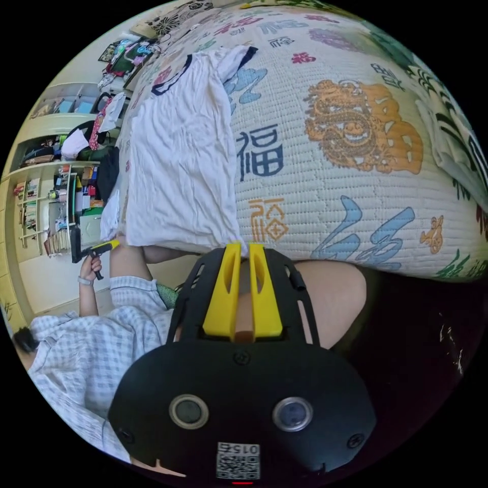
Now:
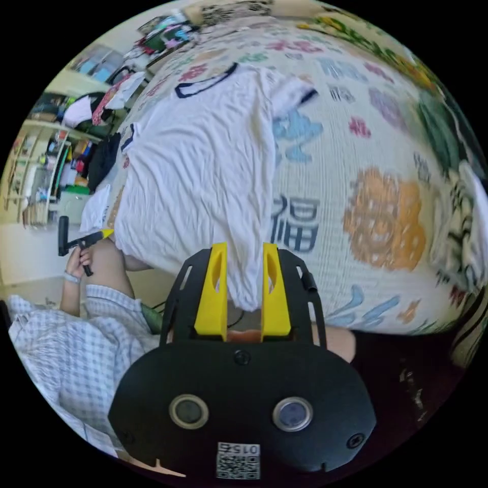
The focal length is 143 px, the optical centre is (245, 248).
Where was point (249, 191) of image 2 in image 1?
[215, 141]
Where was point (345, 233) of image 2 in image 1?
[313, 143]
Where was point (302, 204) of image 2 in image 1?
[262, 132]
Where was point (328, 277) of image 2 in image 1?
[307, 193]
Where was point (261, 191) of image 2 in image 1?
[222, 136]
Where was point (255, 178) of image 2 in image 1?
[217, 129]
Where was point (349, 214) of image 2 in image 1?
[311, 124]
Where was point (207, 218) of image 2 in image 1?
[187, 177]
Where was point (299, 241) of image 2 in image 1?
[266, 165]
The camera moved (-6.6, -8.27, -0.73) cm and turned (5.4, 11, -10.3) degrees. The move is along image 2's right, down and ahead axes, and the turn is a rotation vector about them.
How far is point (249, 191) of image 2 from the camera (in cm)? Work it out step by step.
Same point in image 1: (215, 141)
Lens distortion: too large to triangulate
Estimated depth ≈ 21.5 cm
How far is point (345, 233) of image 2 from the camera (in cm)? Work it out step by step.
Same point in image 1: (313, 143)
Lens distortion: too large to triangulate
Estimated depth ≈ 17.5 cm
